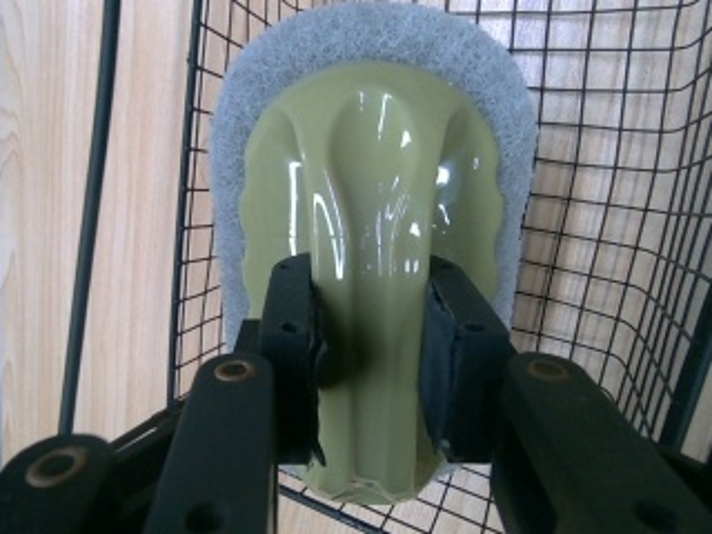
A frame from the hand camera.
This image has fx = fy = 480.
Question: Can you tell how far the scrubber near (x=377, y=210) is from the camera? (Unit: inches) Use a full sentence.
Answer: The scrubber near (x=377, y=210) lies at roughly 3.5 inches from the camera.

Question: Could you estimate how far the spot at (x=3, y=47) is from the camera? (Unit: inches) Use a full sentence.
Answer: The z-distance from the camera to the spot at (x=3, y=47) is 11.7 inches.

Question: what depth is the spot at (x=99, y=419) at
(Unit: inches) Use a full sentence.
Answer: The spot at (x=99, y=419) appears at a camera distance of 12.3 inches.

Question: Could you check if the spot at (x=670, y=52) is closer to the camera than 10 inches?
Answer: Yes

Question: How far off is the spot at (x=54, y=21) from whoever took this picture? (Unit: inches) Use a full sentence.
Answer: Judging by eye, the spot at (x=54, y=21) is 10.8 inches from the camera.

Question: distance between the spot at (x=670, y=52) and the spot at (x=439, y=310)? (Unit: inches) Reply in plain English.
Answer: Straight-line distance, the spot at (x=670, y=52) to the spot at (x=439, y=310): 5.5 inches.

Question: Which is at less depth: the spot at (x=190, y=288) or the spot at (x=439, y=310)? Use a full sentence.
Answer: Of the two, the spot at (x=190, y=288) and the spot at (x=439, y=310), the one nearest the camera is the spot at (x=439, y=310).

